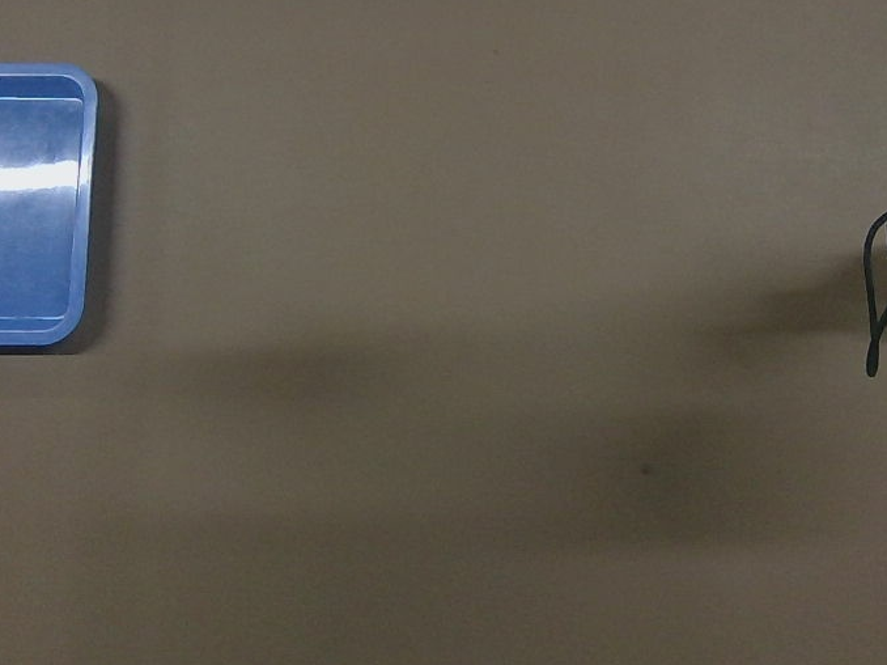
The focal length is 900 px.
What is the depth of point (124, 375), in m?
0.851
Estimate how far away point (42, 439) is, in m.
0.844
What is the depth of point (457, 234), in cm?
88.1
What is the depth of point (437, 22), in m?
0.915
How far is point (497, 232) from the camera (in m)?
0.885
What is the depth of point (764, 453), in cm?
85.3
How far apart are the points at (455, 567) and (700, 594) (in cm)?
22.9
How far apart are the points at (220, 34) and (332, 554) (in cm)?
51.9
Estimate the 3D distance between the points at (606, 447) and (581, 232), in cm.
20.7
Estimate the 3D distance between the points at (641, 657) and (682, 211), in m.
0.418
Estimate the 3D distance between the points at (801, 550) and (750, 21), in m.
0.520
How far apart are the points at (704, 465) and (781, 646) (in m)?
0.174
